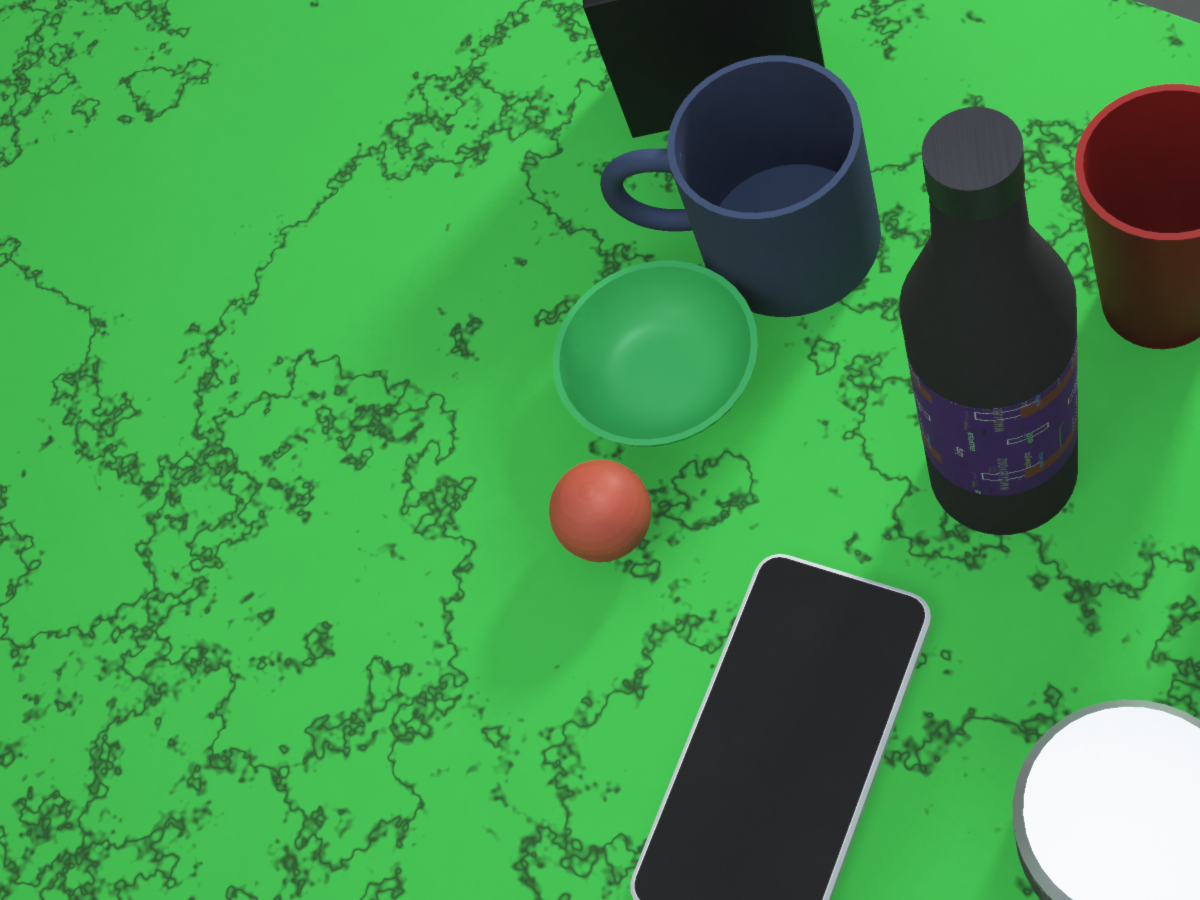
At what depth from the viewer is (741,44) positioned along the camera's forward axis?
2.652 feet

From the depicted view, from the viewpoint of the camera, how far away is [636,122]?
2.796ft

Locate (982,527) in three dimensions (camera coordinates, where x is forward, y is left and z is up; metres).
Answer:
(0.734, -0.154, -0.031)

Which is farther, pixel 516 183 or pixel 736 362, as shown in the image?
pixel 516 183

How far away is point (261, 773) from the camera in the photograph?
0.77 meters

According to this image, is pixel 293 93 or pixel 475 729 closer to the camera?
pixel 475 729

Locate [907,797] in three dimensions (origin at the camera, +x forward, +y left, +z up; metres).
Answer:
(0.700, -0.118, -0.134)

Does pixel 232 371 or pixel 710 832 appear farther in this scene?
pixel 232 371

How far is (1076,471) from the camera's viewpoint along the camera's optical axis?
2.395ft

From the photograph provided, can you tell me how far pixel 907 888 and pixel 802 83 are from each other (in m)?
0.33

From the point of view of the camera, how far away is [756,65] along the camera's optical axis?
76.6cm

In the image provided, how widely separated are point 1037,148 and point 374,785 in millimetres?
400

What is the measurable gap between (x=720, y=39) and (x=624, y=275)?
113 millimetres

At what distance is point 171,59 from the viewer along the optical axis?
37.61 inches

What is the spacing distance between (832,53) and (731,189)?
0.09m

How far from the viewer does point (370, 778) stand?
0.76 metres

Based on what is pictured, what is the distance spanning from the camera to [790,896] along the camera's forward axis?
27.02 inches
